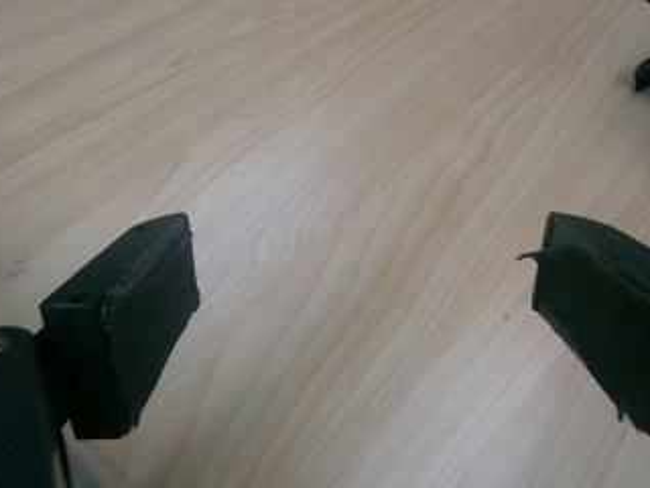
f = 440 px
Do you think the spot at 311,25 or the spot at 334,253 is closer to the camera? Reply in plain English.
It looks like the spot at 334,253 is nearer.
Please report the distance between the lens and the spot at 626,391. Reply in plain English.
Roughly 7.4 cm from the viewpoint.
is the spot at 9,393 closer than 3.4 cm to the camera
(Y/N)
N
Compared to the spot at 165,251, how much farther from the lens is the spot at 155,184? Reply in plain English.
That's about 15.9 cm.
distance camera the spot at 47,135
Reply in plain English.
The camera is 25.4 cm from the spot at 47,135.
